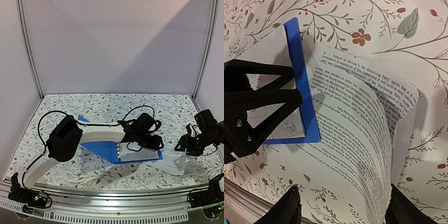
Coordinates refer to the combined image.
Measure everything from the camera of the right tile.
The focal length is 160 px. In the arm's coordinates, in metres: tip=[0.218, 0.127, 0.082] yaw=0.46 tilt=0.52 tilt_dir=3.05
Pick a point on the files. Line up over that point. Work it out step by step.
Files: pixel (344, 135)
Spot straight below the gripper: (372, 152)
Offset right in the image ≈ -0.033 m
Offset up in the image ≈ 0.013 m
Image right, in the arm's axes = (cos(yaw), sin(yaw)) = (cos(0.46), sin(0.46)) = (0.896, 0.444)
Image up, in the arm's axes = (-sin(yaw), cos(yaw)) = (-0.444, 0.896)
Move = offset right * image right + offset up * image up = -0.033 * (0.896, 0.444) + 0.013 * (-0.444, 0.896) = (-0.035, -0.003) m
Target = tip + move = (0.218, 0.127) + (-0.035, -0.003) = (0.183, 0.124) m
Distance to move = sqrt((-0.035)^2 + (-0.003)^2) = 0.035 m
Lined up before the move (within 0.02 m)? 0.035 >= 0.02, so no
